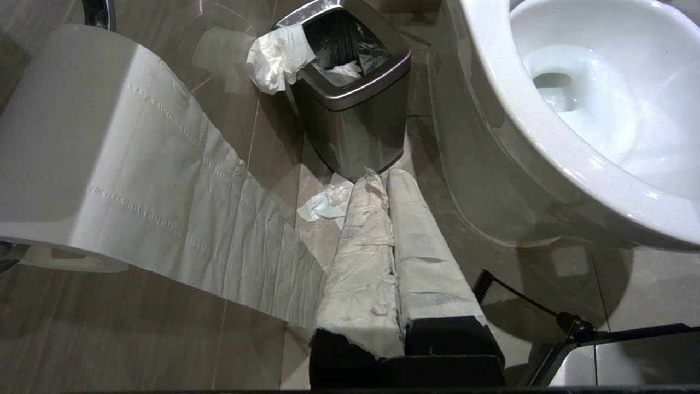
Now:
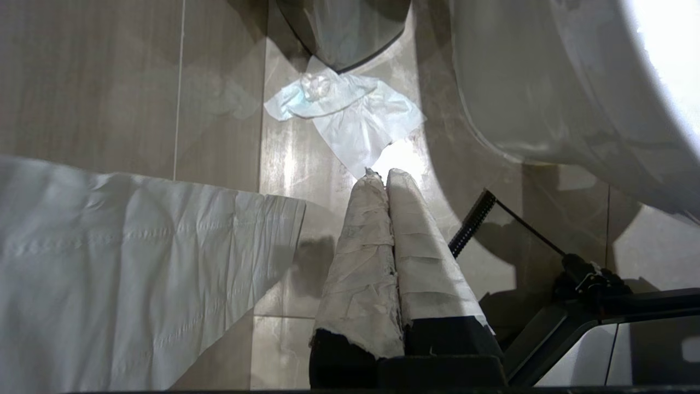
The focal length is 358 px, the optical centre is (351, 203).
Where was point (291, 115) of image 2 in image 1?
[318, 216]
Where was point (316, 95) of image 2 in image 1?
[337, 200]
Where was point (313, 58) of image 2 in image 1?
[335, 174]
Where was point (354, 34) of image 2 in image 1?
[364, 154]
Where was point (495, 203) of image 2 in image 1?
[493, 280]
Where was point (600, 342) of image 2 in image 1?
[583, 364]
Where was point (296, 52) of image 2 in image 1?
[322, 172]
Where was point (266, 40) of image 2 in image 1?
[300, 165]
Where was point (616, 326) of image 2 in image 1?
[593, 349]
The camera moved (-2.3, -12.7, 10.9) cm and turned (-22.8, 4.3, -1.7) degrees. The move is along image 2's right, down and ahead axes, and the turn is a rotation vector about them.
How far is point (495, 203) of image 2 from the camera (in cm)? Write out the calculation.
In image 1: (493, 280)
Lens distortion: small
Corrected for the turn = (493, 280) rotated by (22.8, -4.3, 1.7) degrees = (461, 139)
Shift in y = 139 − 203 = -64 px
Pixels from centre = 139 − 203 = -64 px
Depth = (focal length × move down − pixels from centre × move ahead) ÷ shift = (358 × (-12.7) − (-64) × 10.9) ÷ (-64) = (-4546.6 − (-697.6)) ÷ (-64) = -3849 ÷ (-64) = 60.1 cm
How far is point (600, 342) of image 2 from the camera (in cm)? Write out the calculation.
In image 1: (583, 364)
Lens distortion: small
Corrected for the turn = (583, 364) rotated by (22.8, -4.3, 1.7) degrees = (526, 214)
Shift in y = 214 − 342 = -128 px
Pixels from centre = 214 − 203 = 11 px
Depth = (focal length × move down − pixels from centre × move ahead) ÷ shift = (358 × (-12.7) − 11 × 10.9) ÷ (-128) = (-4546.6 − 119.9) ÷ (-128) = -4666.5 ÷ (-128) = 36.5 cm
